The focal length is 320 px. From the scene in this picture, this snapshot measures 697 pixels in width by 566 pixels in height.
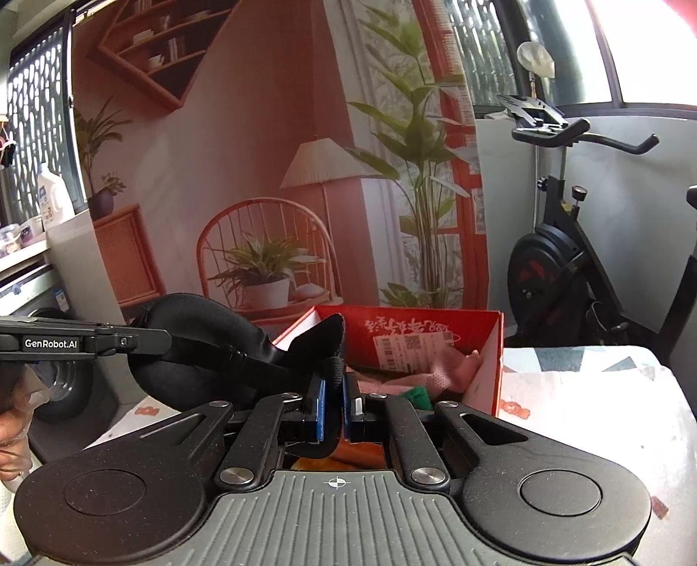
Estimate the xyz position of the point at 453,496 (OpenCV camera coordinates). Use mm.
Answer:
(24, 38, 54)

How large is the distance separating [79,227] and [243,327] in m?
1.405

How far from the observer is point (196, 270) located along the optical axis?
939 millimetres

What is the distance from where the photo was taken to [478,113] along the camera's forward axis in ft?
3.818

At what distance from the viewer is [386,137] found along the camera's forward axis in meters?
0.838

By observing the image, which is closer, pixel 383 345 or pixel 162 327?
pixel 162 327

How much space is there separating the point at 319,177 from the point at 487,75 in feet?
4.047

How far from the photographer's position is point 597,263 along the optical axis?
0.746 metres

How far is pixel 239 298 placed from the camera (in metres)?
0.990

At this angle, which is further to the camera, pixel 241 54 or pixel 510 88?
pixel 510 88

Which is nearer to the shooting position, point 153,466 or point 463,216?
point 153,466

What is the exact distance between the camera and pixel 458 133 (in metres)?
0.838

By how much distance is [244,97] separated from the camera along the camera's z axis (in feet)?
2.492

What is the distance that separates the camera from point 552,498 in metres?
0.043

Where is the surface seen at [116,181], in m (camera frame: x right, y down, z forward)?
(-0.671, -0.385, 0.797)

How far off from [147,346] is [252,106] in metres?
0.825

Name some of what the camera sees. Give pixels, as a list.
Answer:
- red cardboard box (492, 348)

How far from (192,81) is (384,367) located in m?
0.920
